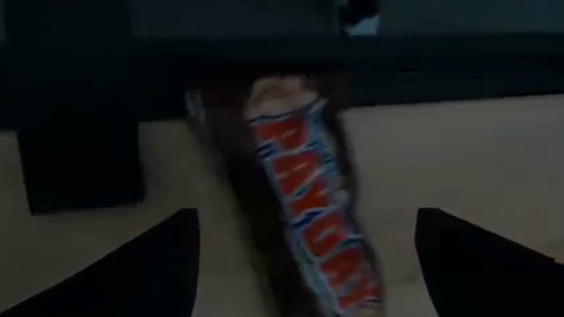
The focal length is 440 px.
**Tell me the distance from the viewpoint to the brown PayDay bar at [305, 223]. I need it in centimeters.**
Roughly 12.0 centimetres.

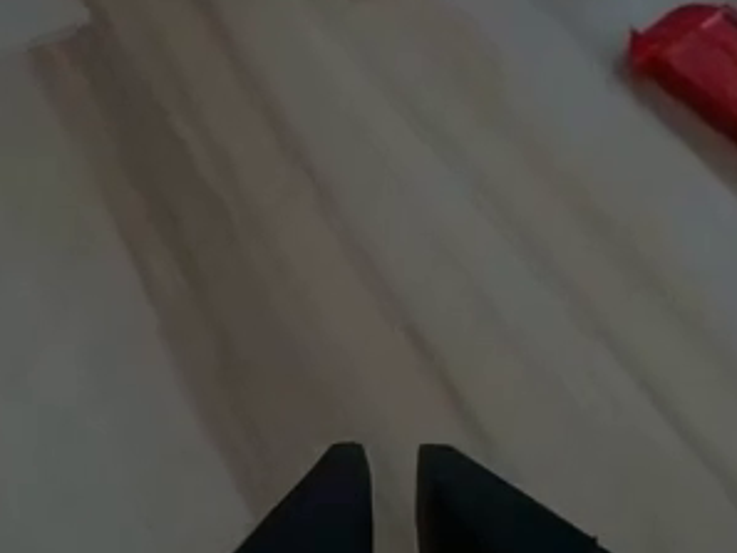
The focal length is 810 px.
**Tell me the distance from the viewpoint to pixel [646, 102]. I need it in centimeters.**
Roughly 22.8 centimetres.

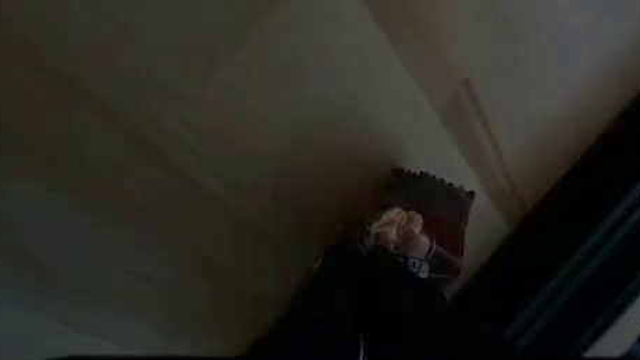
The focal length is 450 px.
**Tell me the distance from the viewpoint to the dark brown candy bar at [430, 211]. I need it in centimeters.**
Roughly 11.2 centimetres.

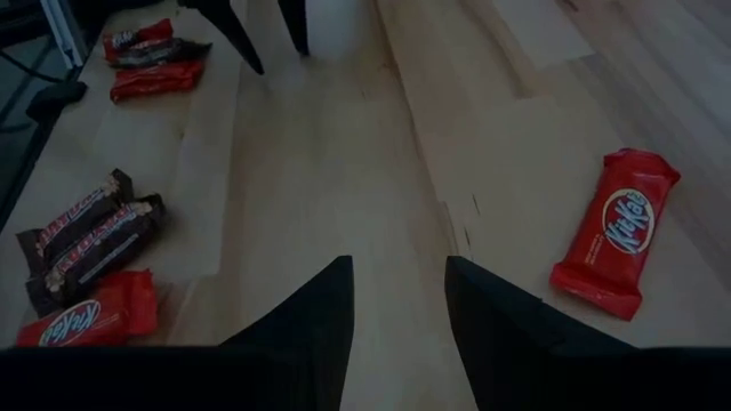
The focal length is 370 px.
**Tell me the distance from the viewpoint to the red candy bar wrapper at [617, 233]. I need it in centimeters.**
Roughly 17.7 centimetres.

